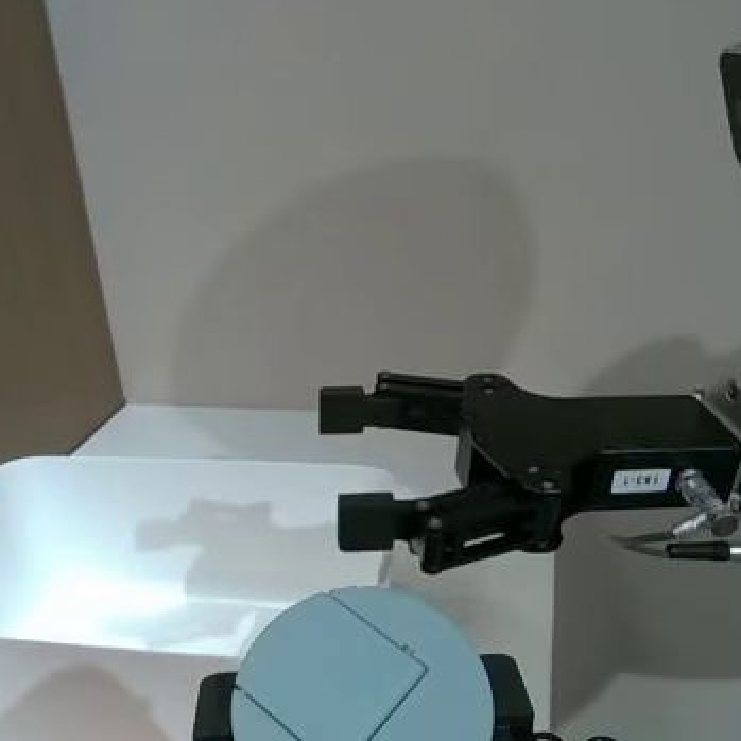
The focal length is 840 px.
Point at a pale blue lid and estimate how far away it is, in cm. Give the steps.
Position in the image: (362, 701)
Edges: (234, 729), (491, 729)
Size in the image = 491 - 234 = 257 px
Actual size ~ 5.0 cm
Distance = focal length * actual size / size in the image = 840 * 5.0 / 257 = 16.3 cm
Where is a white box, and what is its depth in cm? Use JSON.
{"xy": [13, 674], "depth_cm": 43.8}
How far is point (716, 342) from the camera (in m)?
0.766
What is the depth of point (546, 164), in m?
0.729
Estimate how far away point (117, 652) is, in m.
0.410
